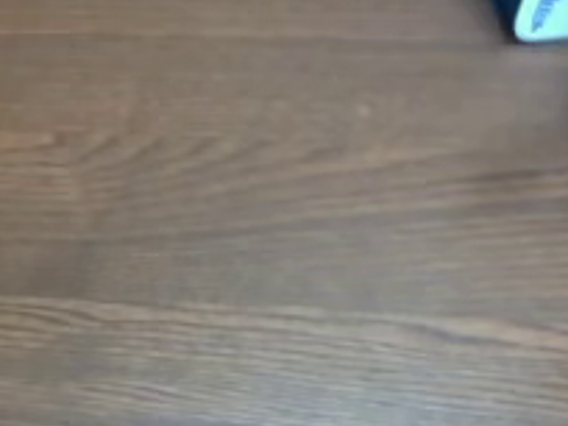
Roughly how far is point x=274, y=112 from point x=20, y=215 in the actual scene in inches? 7.0
Less than 41 in from the camera: is that where point x=20, y=215 is? Write 1 for yes and 0 for no. 1
Taking 12 in as the threshold, is point x=477, y=235 beyond it from the camera? Write 1 for yes and 0 for no. 1
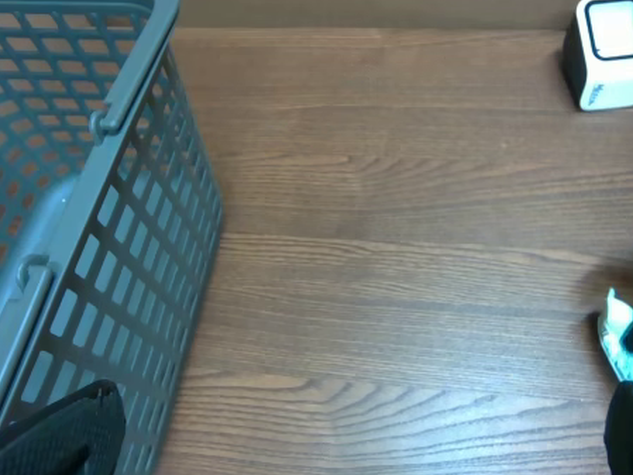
Roughly how far is point x=511, y=368 from point x=236, y=16 in the actual scene in inches? 25.4
Less than 39 in from the camera: is that where point x=236, y=16 is? Write 1 for yes and 0 for no. 1
Taking 40 in as the threshold, is point x=262, y=384 beyond it from the camera? Write 1 for yes and 0 for no. 0
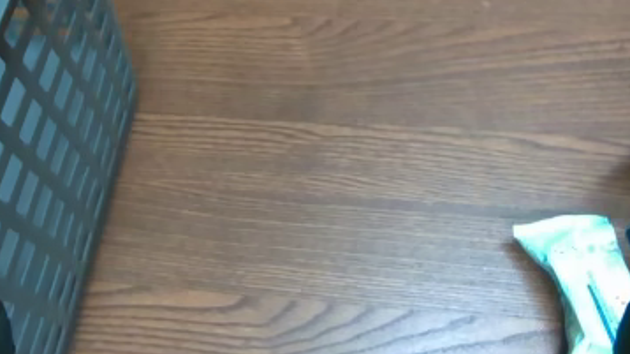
Roughly how far is point x=178, y=140 from point x=613, y=30 in the actual scene in inches? 17.2
Less than 40 in from the camera: is that where point x=178, y=140 is? Write 1 for yes and 0 for no. 1
Taking 10 in as the threshold, is point x=60, y=150 beyond it from the camera? Write 1 for yes and 0 for no. 1
